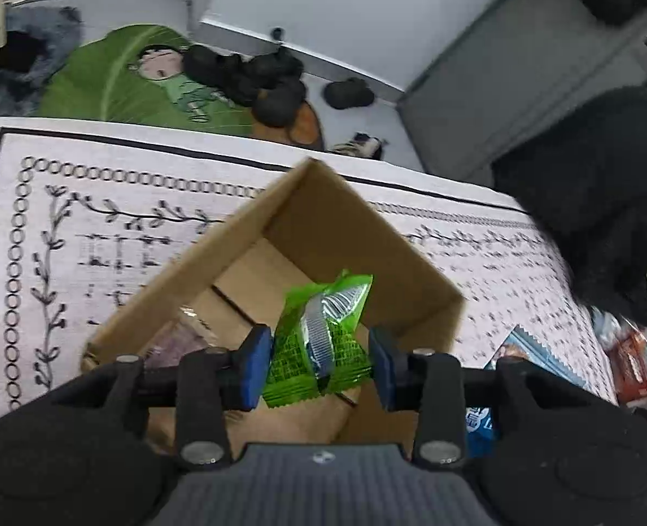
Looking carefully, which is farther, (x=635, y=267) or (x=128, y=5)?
(x=128, y=5)

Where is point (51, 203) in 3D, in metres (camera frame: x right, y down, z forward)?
(-0.190, -0.038, 0.235)

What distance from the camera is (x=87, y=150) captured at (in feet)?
0.867

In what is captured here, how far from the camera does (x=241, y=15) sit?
1.093 meters

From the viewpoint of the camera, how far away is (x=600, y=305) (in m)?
0.635

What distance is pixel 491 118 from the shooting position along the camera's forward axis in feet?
4.153

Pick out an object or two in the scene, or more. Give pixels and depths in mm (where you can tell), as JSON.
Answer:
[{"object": "open cardboard box", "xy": [337, 222], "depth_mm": 290}, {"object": "black garment", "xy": [615, 201], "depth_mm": 528}, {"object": "blue packet", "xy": [522, 353]}, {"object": "green snack packet", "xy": [321, 342], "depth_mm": 140}, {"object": "purple packet", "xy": [179, 334], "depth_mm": 227}]

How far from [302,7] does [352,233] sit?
1148mm

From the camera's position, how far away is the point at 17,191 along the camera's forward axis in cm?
21.9

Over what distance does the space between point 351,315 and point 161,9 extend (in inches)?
54.71

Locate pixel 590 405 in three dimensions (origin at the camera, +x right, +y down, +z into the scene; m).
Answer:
(0.056, 0.031, 0.069)

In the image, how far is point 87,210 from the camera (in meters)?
0.252

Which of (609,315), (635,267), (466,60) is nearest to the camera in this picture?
(635,267)

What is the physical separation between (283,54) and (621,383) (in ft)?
4.186

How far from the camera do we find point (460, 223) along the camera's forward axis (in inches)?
20.05

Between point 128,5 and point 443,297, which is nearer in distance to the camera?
point 443,297

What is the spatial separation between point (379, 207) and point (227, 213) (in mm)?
175

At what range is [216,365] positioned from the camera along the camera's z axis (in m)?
0.097
